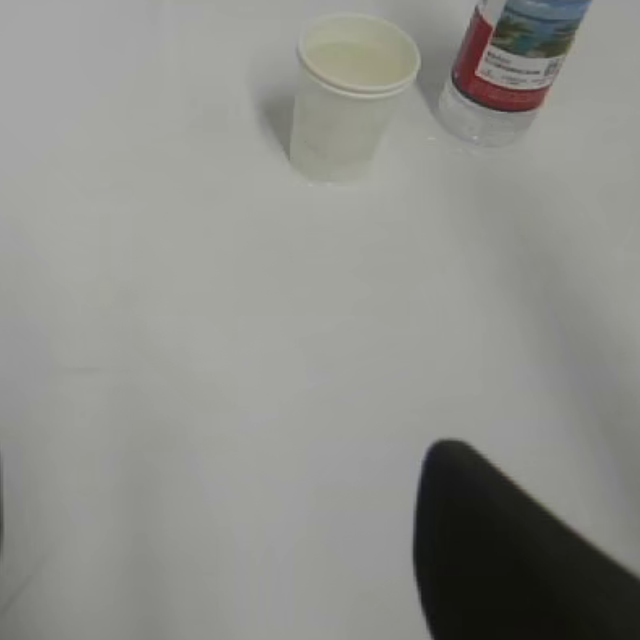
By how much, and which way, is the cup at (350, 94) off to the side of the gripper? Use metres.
0.078 metres right
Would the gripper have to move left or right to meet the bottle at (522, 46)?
right
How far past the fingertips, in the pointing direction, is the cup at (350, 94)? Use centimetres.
34.7 centimetres
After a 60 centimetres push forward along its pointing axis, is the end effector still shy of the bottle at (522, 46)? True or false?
false
